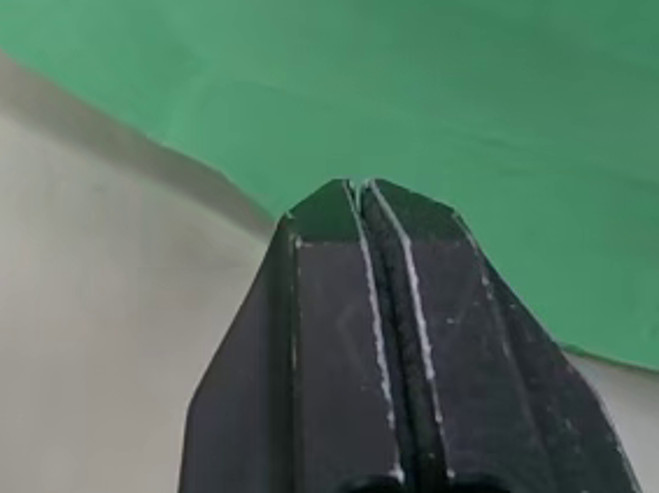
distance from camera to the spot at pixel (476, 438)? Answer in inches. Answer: around 2.5 in
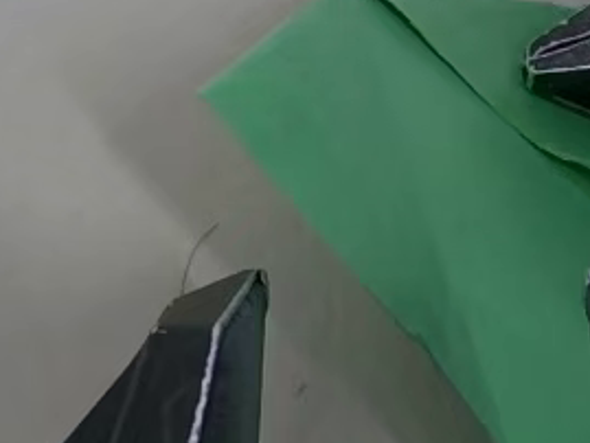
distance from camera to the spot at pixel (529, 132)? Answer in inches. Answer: around 6.5 in
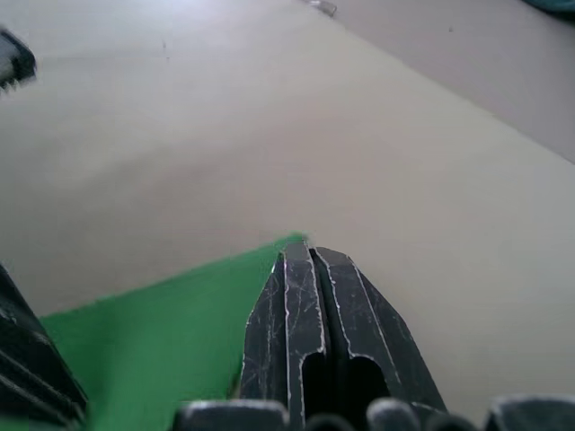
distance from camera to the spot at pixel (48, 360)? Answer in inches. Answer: around 3.2 in
